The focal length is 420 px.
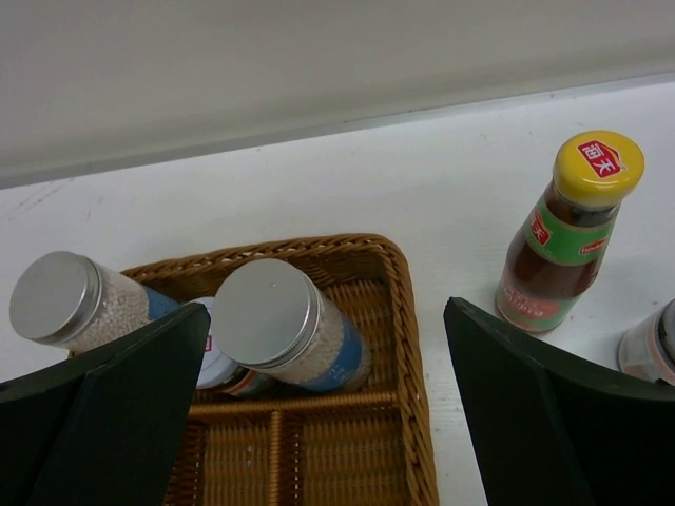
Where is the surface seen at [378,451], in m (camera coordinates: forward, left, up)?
(0.312, -0.029, -0.147)

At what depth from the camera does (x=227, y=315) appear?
0.22 m

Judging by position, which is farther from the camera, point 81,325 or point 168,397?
point 81,325

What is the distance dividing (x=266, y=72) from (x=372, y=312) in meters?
0.28

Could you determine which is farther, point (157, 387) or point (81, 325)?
point (81, 325)

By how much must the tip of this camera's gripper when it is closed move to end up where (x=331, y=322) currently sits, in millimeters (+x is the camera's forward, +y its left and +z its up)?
(89, -1, -18)

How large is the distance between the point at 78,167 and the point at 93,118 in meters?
0.09

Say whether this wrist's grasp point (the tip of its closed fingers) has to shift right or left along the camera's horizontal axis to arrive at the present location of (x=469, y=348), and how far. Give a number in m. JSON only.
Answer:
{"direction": "right", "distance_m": 0.043}

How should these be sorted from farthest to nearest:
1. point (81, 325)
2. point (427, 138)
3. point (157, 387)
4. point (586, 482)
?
point (427, 138) > point (81, 325) > point (157, 387) > point (586, 482)

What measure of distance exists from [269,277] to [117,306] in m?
0.12

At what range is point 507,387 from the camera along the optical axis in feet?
0.31

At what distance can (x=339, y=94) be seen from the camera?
1.527ft

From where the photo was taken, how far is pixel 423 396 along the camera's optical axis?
0.27 m

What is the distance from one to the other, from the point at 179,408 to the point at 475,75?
437mm

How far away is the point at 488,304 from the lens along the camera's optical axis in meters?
0.34

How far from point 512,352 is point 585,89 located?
0.43 metres

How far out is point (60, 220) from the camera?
516 mm

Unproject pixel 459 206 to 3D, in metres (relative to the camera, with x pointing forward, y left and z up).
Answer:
(0.391, -0.113, 0.048)

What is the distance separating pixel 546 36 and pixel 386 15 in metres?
0.16

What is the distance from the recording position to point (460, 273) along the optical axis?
0.36 meters

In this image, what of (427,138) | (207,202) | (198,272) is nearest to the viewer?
(198,272)

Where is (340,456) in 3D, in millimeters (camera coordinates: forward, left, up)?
(315, -1, -153)

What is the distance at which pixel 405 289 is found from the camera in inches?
11.86

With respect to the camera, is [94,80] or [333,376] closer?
[333,376]

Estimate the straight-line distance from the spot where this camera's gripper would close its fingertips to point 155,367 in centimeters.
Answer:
6.1

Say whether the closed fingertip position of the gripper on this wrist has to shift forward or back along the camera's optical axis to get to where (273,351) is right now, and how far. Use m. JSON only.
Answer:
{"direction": "forward", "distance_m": 0.054}

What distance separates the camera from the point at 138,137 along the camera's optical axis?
21.14 inches
